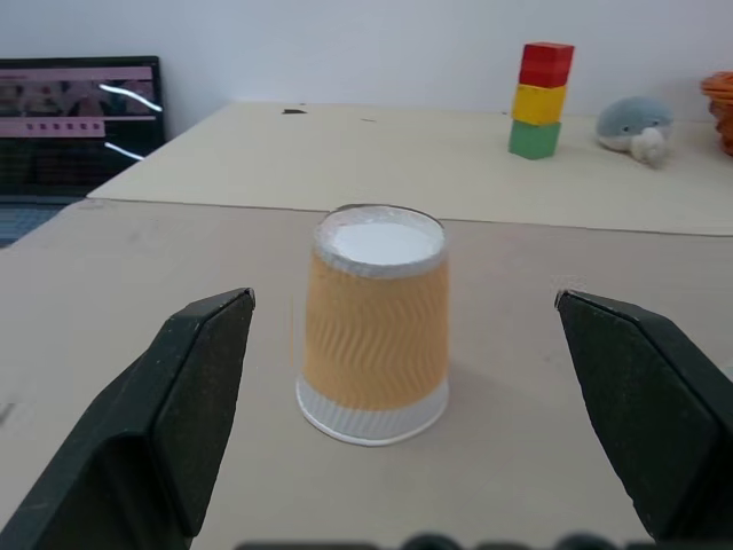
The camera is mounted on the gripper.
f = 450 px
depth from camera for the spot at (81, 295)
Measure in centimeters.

27.6 cm

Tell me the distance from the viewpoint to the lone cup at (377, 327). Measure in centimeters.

16.8 cm

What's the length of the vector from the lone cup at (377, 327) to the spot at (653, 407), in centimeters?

10.6 cm

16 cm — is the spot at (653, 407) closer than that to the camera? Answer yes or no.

yes

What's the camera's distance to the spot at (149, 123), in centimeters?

70.3 cm

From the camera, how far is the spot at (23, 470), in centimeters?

17.6 cm

